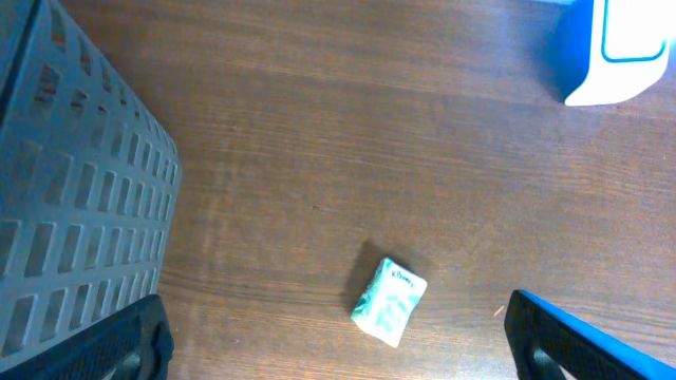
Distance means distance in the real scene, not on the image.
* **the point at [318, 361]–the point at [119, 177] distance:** 26.7 cm
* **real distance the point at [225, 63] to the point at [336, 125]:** 16.0 cm
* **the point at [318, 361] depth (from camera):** 36.9 cm
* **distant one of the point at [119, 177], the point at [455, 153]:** The point at [455, 153]
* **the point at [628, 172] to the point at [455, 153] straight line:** 21.9 cm
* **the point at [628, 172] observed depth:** 42.0 cm
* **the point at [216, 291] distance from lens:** 37.8 cm
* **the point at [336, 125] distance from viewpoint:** 41.7 cm
